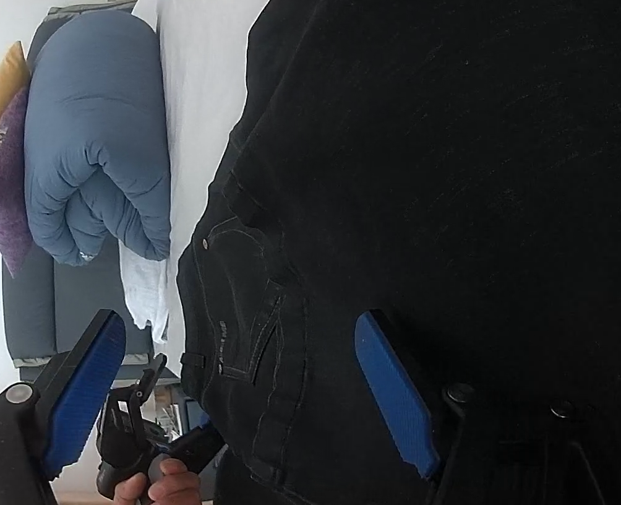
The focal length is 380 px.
What is the distance between the camera and pixel column 529, row 321?
9.4 cm.
I need to know which is nearer the camera, pixel column 148, row 180 or pixel column 467, row 169.
Pixel column 467, row 169.
Need depth of pixel column 537, row 304 from the camera.
9.1 cm.
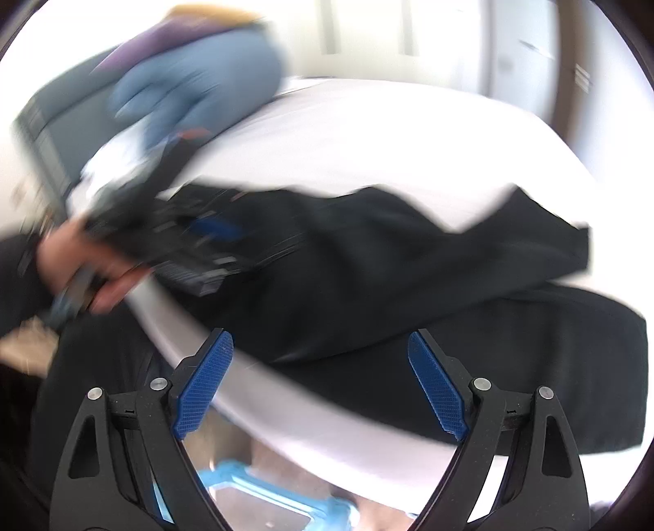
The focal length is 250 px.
What is the distance between the camera and pixel column 455, row 340?
22.2 cm.
I need to know which is nearer the camera, pixel column 397, row 450 or pixel column 322, row 114.
Pixel column 397, row 450.
Need depth of pixel column 331, row 465 from the camera.
16.5 cm.
